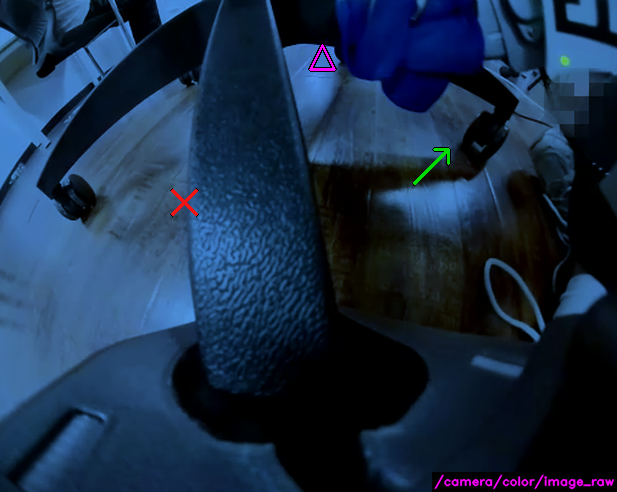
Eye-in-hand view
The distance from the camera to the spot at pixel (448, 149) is 19.4 cm.
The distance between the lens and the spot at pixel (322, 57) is 30.2 cm.
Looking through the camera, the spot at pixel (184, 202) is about 17.2 cm away.
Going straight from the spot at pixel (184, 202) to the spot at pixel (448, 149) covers 33.7 cm.
